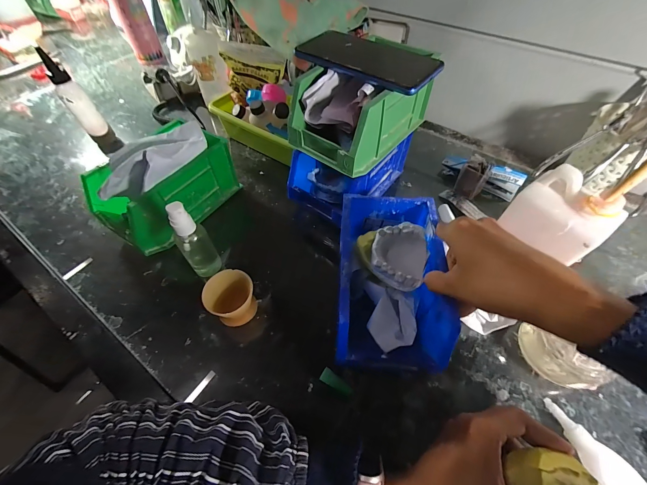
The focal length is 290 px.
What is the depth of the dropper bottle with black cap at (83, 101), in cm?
48.1
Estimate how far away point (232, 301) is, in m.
0.297
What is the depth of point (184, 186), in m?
0.348
